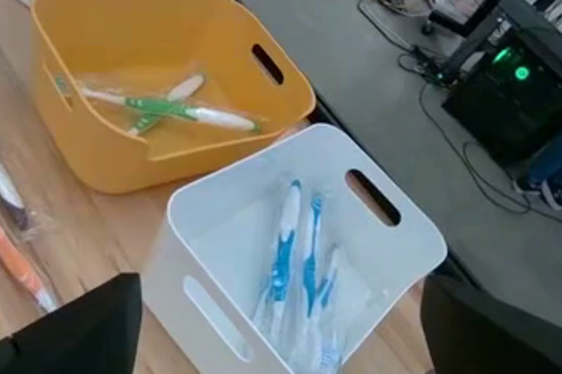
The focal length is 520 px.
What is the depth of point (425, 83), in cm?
294.2
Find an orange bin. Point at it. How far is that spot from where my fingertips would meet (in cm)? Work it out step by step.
Where the fingertips would meet: pixel (284, 295), depth ≈ 10.9 cm
Orange bin: pixel (129, 37), depth ≈ 42.8 cm
Ahead = object depth - fingertip depth = 42.8 - 10.9 = 31.9 cm
Right of the fingertips ≈ -9.7 cm
Down from the fingertips ≈ -15.9 cm
Total distance = √(ahead² + right² + down²) = √(31.9² + (-9.7)² + (-15.9)²) = 36.9 cm
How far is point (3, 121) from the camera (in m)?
0.37
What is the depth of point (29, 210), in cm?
33.8
